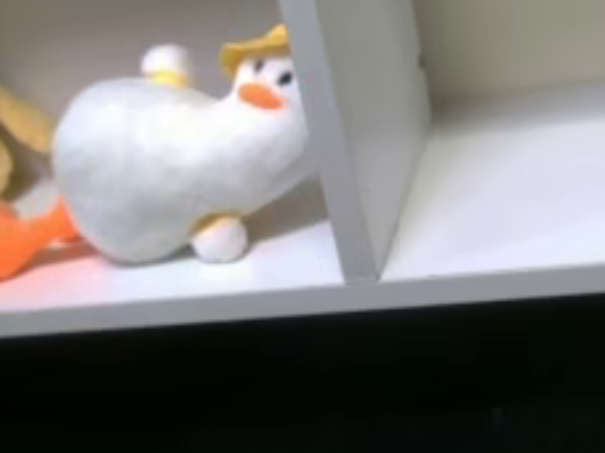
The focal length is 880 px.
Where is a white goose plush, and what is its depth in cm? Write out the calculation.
Position in the image: (177, 158)
Edge pixels: (115, 81), (145, 262)
Size in the image = sqrt((145 - 115)^2 + (262 - 81)^2) = 183 px
Real size: about 7.5 cm
Distance = focal length * real size / size in the image = 880 * 7.5 / 183 = 36.1 cm
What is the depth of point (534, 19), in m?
0.471
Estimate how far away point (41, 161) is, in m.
0.486
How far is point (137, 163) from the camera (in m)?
0.341
